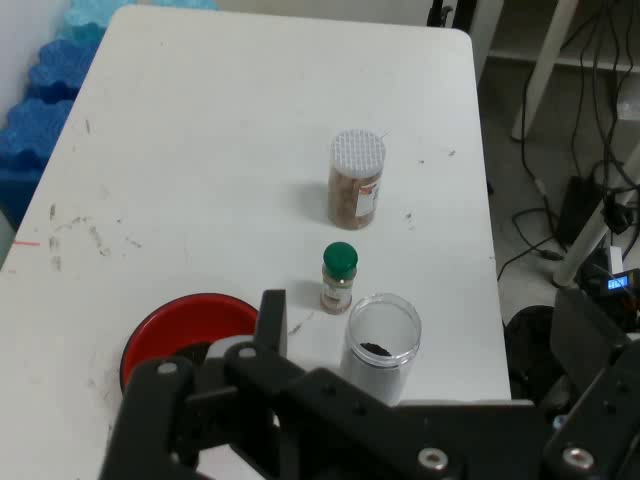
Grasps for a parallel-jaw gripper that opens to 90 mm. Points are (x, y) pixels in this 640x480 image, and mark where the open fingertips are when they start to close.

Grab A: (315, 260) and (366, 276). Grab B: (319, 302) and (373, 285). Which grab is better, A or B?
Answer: A

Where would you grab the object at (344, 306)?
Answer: [[313, 268], [366, 274]]

